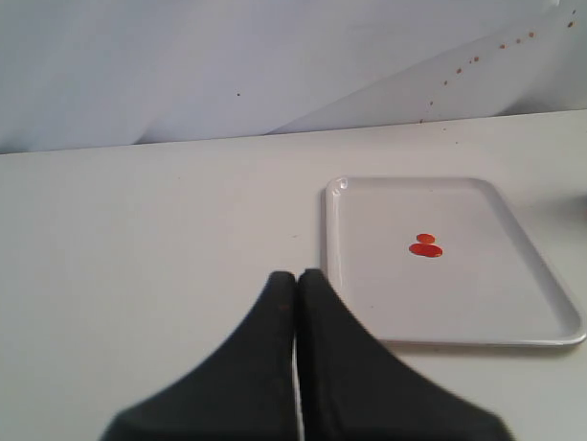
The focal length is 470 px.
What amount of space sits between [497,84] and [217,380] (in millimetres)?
749

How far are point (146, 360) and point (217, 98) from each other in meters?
0.413

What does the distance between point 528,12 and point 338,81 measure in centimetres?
27.7

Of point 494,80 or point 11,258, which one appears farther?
point 494,80

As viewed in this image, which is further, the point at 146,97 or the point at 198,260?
the point at 146,97

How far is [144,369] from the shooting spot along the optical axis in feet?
1.153

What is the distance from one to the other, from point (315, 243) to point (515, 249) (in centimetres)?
18.8

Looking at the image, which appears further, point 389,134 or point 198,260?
point 389,134

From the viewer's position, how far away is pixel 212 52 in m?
0.624

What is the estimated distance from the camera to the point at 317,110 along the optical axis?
693mm

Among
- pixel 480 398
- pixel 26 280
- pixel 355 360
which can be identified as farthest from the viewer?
pixel 26 280

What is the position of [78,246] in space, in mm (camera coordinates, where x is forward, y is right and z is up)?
(484, -219, -26)

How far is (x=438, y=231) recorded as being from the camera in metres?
0.478

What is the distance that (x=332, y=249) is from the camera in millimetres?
459

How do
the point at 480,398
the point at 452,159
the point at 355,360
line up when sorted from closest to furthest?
the point at 355,360 < the point at 480,398 < the point at 452,159

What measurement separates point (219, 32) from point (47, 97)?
250mm

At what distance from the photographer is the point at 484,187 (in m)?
0.545

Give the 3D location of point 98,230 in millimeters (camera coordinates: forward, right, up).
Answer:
(508, -209, -10)

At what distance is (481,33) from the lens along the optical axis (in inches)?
25.86

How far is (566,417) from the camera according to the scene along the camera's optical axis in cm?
30.6

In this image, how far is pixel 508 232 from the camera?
1.552 feet

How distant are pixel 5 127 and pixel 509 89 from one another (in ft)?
2.411

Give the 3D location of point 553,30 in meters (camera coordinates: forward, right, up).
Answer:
(0.672, 0.373, 0.273)
